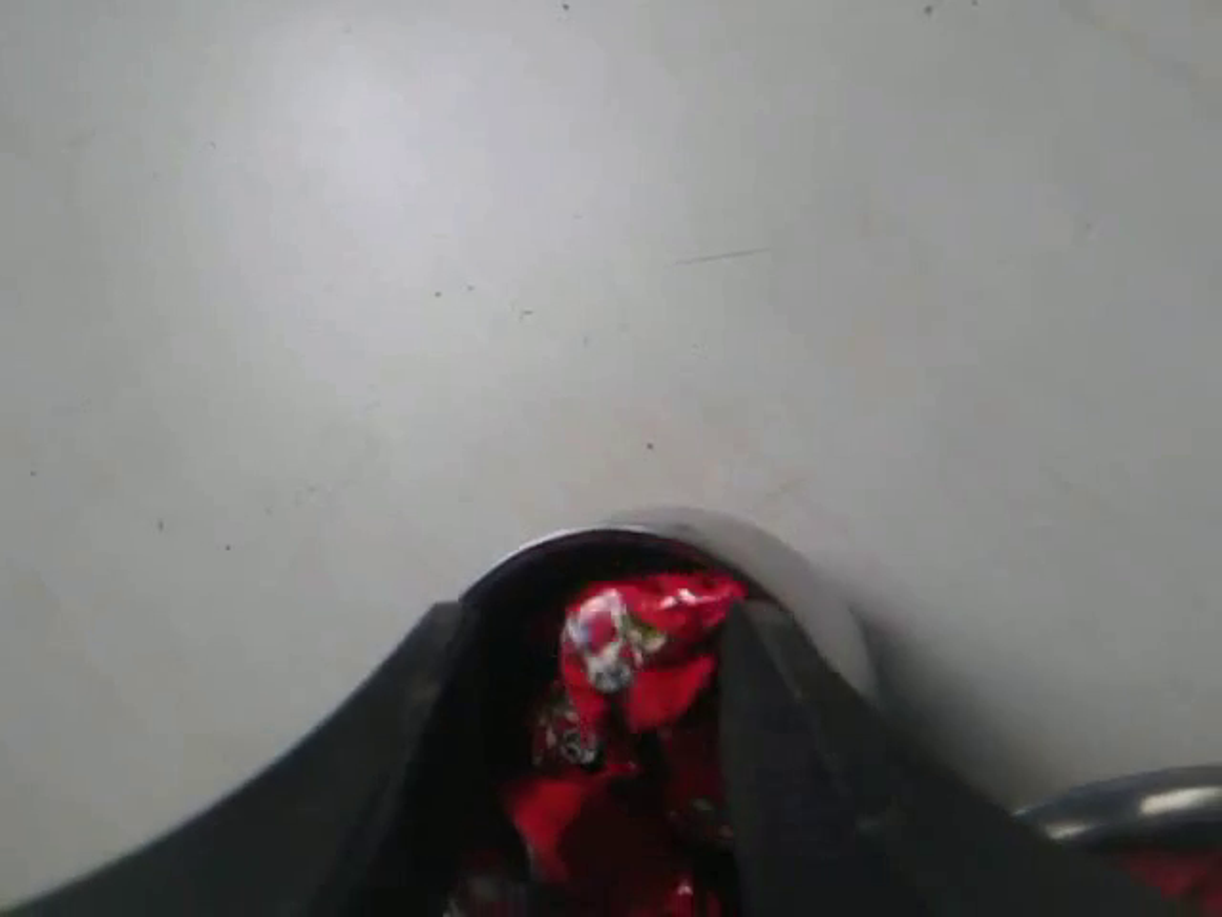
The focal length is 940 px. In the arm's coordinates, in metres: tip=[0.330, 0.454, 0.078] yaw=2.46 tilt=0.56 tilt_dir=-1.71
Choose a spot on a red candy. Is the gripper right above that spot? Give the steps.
Red candy: pixel (640, 640)
Going straight down, the gripper lands at: (643, 650)
Offset right in the image ≈ 0.000 m
Offset up in the image ≈ 0.001 m
Image right, in the arm's axes = (cos(yaw), sin(yaw)) = (cos(2.46), sin(2.46)) = (-0.777, 0.630)
Image up, in the arm's axes = (-sin(yaw), cos(yaw)) = (-0.630, -0.777)
Move = offset right * image right + offset up * image up = 0.000 * (-0.777, 0.630) + 0.001 * (-0.630, -0.777) = (-0.001, -0.001) m
New position = tip + move = (0.330, 0.454) + (-0.001, -0.001) = (0.329, 0.453) m
Length of the move = sqrt((-0.001)^2 + (-0.001)^2) = 0.001 m
Lined up (within 0.02 m)? 0.001 < 0.02, so yes
